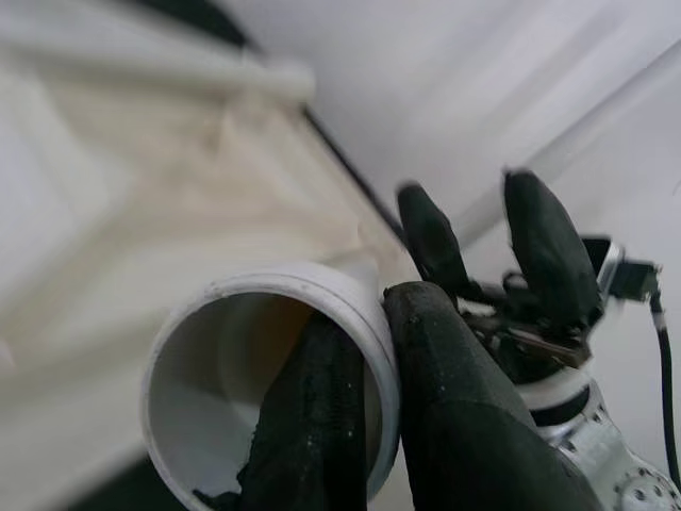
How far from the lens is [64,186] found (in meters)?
0.26

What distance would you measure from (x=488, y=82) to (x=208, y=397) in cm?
67.3

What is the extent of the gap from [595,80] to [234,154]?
19.50 inches

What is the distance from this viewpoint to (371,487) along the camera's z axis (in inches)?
2.88

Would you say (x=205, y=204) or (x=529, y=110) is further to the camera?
(x=529, y=110)

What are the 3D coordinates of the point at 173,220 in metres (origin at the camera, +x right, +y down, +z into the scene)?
(-0.115, -0.025, 0.295)

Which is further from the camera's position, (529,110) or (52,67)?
(529,110)

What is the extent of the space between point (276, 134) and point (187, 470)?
1.498 ft

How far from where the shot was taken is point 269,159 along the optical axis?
455 mm

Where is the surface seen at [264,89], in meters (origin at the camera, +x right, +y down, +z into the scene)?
(-0.088, -0.184, 0.478)

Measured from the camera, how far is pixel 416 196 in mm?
235

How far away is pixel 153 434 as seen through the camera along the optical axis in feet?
0.25

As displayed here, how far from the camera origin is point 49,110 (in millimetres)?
283

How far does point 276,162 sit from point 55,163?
0.741ft

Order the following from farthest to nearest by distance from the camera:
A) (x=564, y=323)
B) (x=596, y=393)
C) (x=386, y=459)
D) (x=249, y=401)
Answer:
(x=596, y=393) → (x=564, y=323) → (x=249, y=401) → (x=386, y=459)

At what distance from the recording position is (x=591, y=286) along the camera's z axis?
0.596 ft

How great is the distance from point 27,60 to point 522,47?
1.937 feet

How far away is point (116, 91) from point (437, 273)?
285 millimetres

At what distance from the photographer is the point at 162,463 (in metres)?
0.07

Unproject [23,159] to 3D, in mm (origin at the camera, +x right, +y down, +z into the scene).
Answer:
(-188, -58, 255)

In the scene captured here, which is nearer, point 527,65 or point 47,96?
point 47,96

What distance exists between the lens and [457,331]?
0.07 m

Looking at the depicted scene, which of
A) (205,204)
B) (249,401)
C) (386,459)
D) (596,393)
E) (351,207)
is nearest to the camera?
(386,459)
